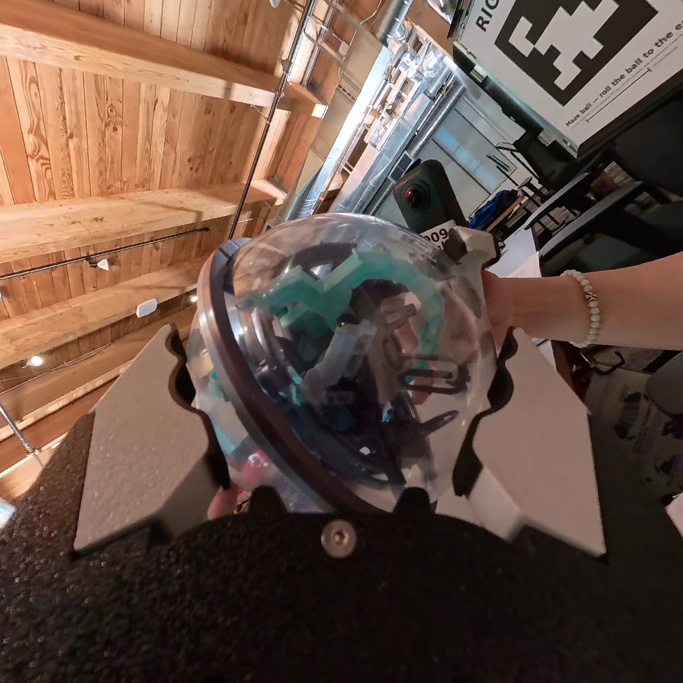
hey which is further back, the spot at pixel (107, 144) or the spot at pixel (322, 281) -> The spot at pixel (107, 144)
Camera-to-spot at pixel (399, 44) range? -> 10.1 feet
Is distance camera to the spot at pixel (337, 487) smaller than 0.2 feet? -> No
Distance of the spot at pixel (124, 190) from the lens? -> 8.9 feet
